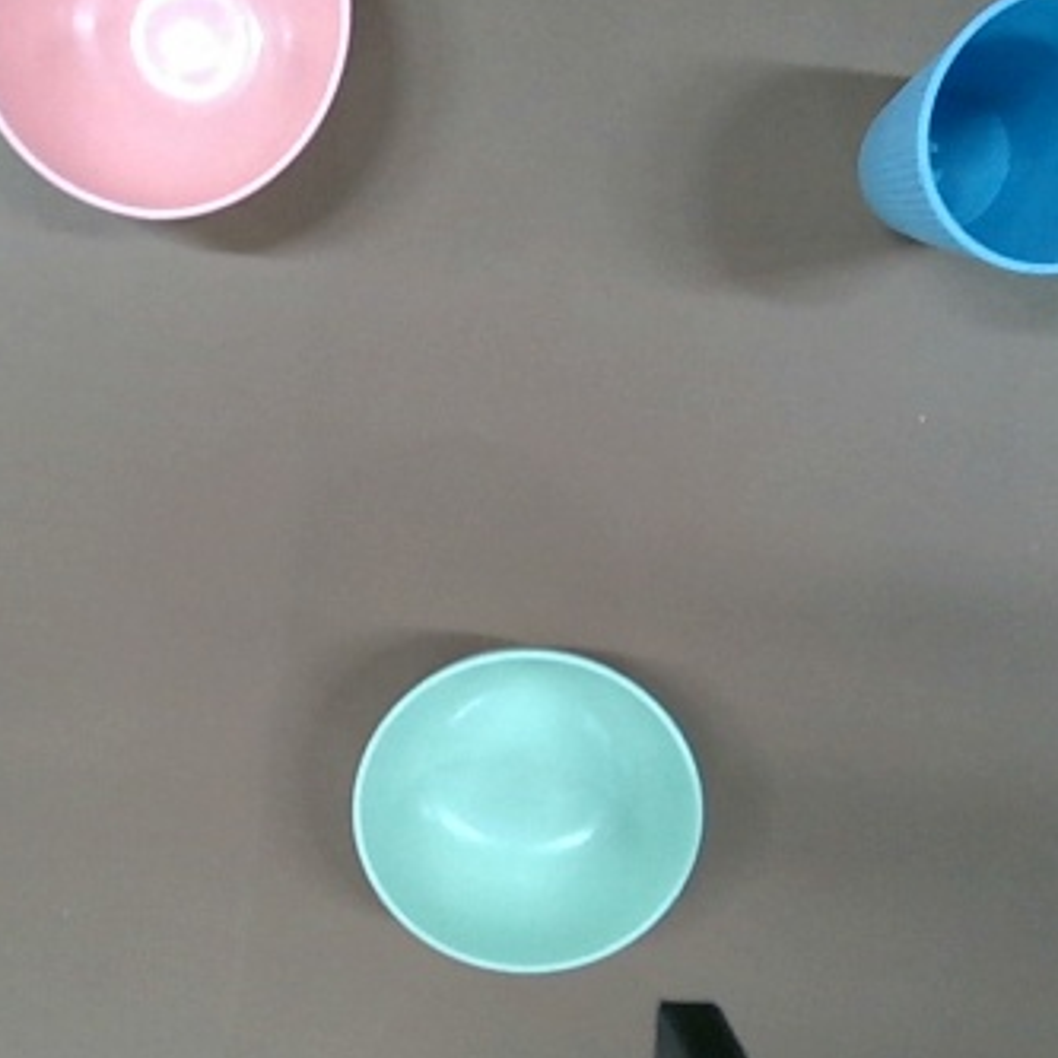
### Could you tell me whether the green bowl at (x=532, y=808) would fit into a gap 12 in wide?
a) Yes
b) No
a

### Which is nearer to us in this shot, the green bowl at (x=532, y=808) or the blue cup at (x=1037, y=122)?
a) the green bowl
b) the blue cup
b

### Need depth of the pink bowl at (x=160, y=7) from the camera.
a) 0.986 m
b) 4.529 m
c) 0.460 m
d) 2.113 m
c

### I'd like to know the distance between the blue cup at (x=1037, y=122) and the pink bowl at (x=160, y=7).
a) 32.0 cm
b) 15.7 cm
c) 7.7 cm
a

